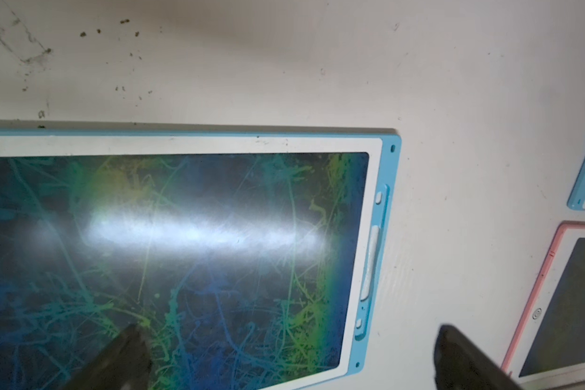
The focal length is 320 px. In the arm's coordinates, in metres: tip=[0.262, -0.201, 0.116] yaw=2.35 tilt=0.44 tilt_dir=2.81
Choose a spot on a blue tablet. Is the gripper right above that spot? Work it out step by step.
Blue tablet: pixel (24, 241)
Spot straight below the gripper: (224, 207)
Offset right in the picture ≈ -0.097 m
Offset up in the picture ≈ -0.003 m
Picture right, in the arm's axes = (cos(yaw), sin(yaw)) = (cos(2.35), sin(2.35)) = (-0.703, 0.711)
Picture up, in the arm's axes = (-sin(yaw), cos(yaw)) = (-0.711, -0.703)
Move = offset right * picture right + offset up * picture up = -0.097 * (-0.703, 0.711) + (-0.003) * (-0.711, -0.703) = (0.070, -0.067) m
Goal = tip + move = (0.262, -0.201) + (0.070, -0.067) = (0.332, -0.268) m
Length of the move = sqrt(0.070^2 + (-0.067)^2) = 0.097 m
Lined up (within 0.02 m)? 0.097 >= 0.02, so no
